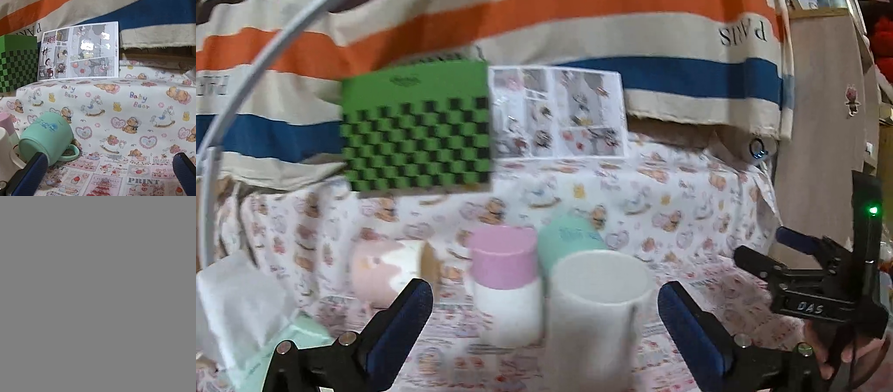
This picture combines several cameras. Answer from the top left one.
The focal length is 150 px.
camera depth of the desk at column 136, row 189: 19.4 cm
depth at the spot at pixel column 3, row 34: 37.3 cm
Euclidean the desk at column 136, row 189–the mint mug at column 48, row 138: 16.8 cm
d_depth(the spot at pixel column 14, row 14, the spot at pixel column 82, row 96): 7.1 cm
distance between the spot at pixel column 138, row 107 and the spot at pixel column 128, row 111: 2.0 cm
